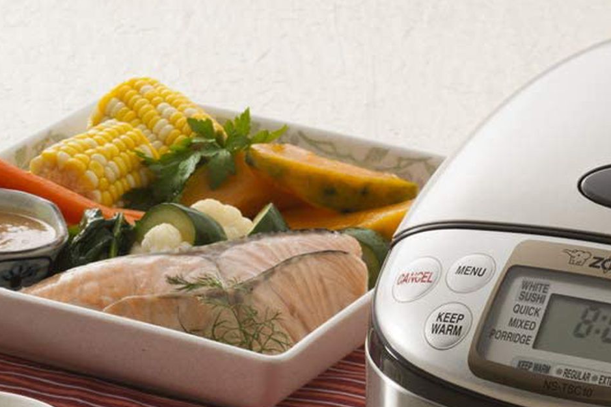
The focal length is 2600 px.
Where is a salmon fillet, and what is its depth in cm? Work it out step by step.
Pixel: (226, 287)
Edges: (30, 293), (367, 281)
Size in pixels = √((367 - 30)² + (293 - 281)²) = 337 px
Real size ≈ 17.0 cm
Depth = focal length · real size / size in pixels = 2600 · 17.0 / 337 = 131.2 cm
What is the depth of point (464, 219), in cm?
100.0
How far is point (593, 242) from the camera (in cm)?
97.0
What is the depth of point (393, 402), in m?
0.98
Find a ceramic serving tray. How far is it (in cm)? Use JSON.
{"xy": [106, 329], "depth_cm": 128.5}
